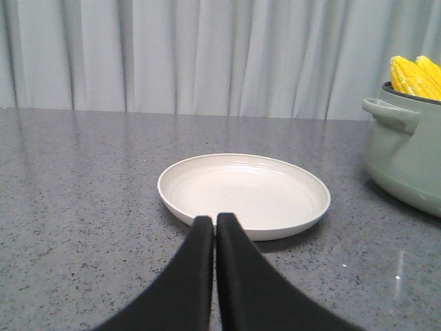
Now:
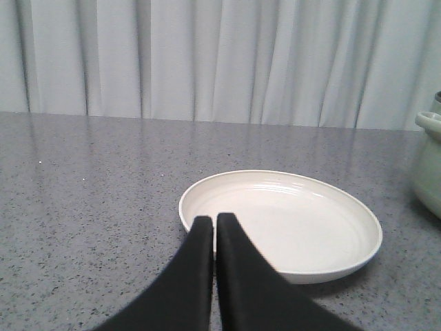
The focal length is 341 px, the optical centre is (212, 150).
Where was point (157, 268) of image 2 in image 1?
[138, 233]
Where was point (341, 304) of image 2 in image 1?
[292, 256]
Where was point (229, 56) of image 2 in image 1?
[208, 53]
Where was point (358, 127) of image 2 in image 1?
[328, 118]
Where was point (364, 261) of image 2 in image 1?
[313, 219]
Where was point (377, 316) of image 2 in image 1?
[321, 264]
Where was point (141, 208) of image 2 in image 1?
[125, 187]
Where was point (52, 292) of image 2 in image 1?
[47, 252]
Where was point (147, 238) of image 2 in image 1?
[130, 210]
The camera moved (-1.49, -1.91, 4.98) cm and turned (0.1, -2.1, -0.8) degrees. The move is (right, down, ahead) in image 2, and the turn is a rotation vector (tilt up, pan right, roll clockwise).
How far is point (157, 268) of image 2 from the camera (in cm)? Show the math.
Same point in image 1: (138, 233)
Lens distortion: small
With the camera's turn undone = (138, 233) rotated by (-0.1, 2.1, 0.8) degrees = (150, 232)
Shift in y = 232 − 268 = -36 px
Pixels from centre = 232 − 150 = 82 px
Depth = (focal length × move down − pixels from centre × move ahead) / shift = (341 × (-1.91) − 82 × 4.98) / (-36) = (-651.31 − 408.36) / (-36) = -1059.67 / (-36) = 29.4 cm
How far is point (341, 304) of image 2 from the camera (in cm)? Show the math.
Same point in image 1: (292, 256)
Lens distortion: small
With the camera's turn undone = (292, 256) rotated by (-0.1, 2.1, 0.8) degrees = (304, 259)
Shift in y = 259 − 304 = -45 px
Pixels from centre = 259 − 150 = 109 px
Depth = (focal length × move down − pixels from centre × move ahead) / shift = (341 × (-1.91) − 109 × 4.98) / (-45) = (-651.31 − 542.82) / (-45) = -1194.13 / (-45) = 26.5 cm
